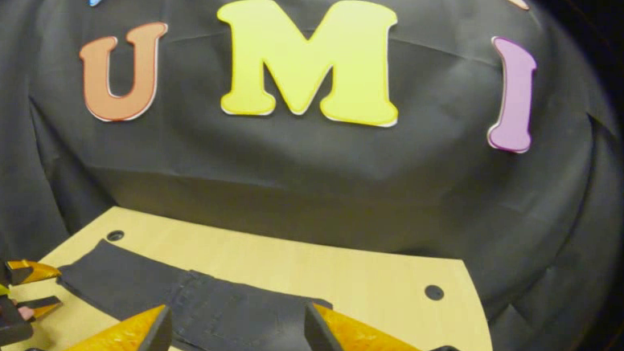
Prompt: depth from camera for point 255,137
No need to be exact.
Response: Point 255,137 has a depth from the camera of 56 cm.

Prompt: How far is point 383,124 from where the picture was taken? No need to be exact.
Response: The z-distance from the camera to point 383,124 is 52 cm.

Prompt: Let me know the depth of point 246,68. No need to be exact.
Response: Along the camera's viewing axis, point 246,68 is 51 cm out.

